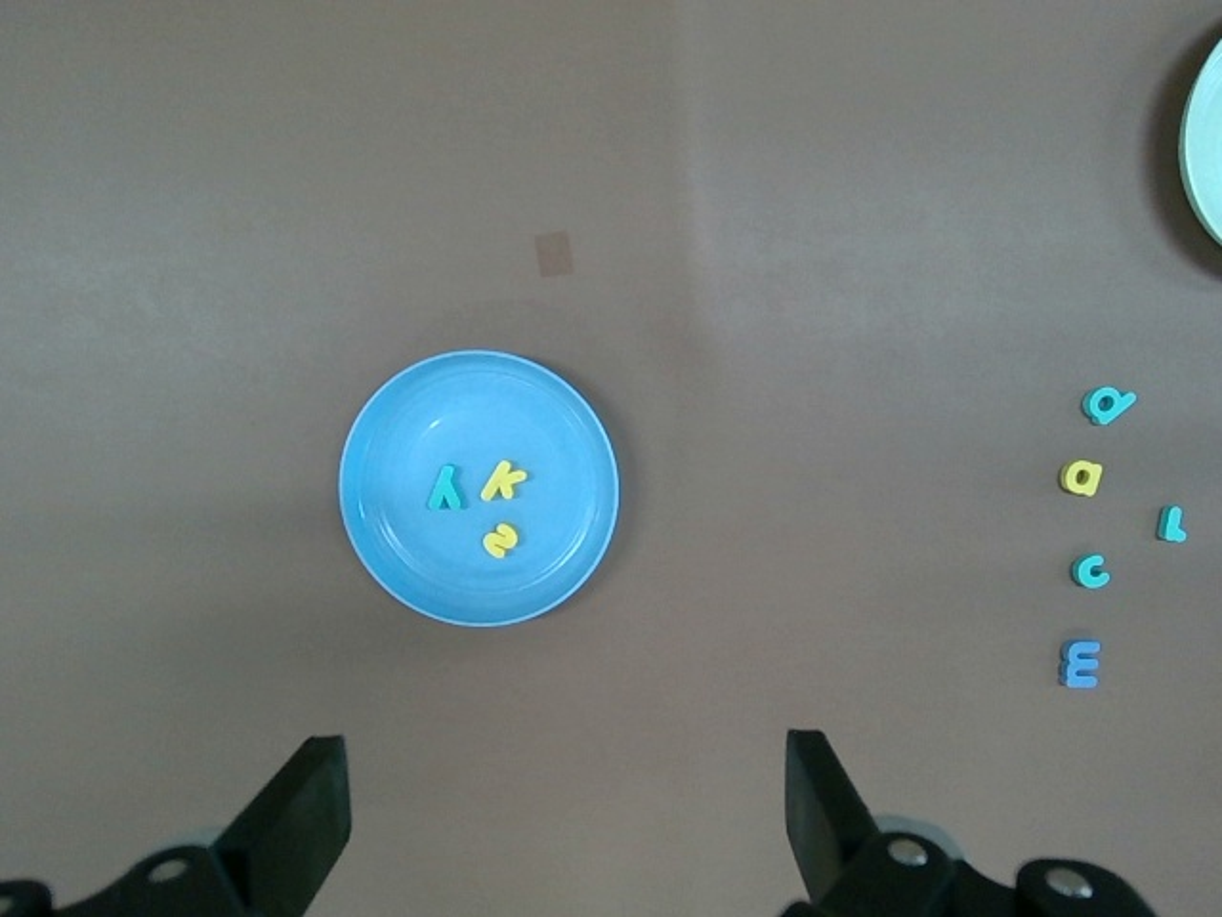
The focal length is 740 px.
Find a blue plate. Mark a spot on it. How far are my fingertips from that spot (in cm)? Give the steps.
Where the fingertips would meet: at (570, 746), depth ≈ 16.4 cm
Blue plate: at (478, 562), depth ≈ 54.7 cm
Forward = object depth − fingertip depth = 54.7 − 16.4 = 38.3 cm
Right of the fingertips ≈ -9.2 cm
Down from the fingertips ≈ 0.8 cm
Total distance = √(forward² + right² + down²) = √(38.3² + (-9.2)² + 0.8²) = 39.4 cm
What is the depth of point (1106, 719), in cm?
56.9
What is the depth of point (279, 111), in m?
0.514
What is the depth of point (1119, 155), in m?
0.518
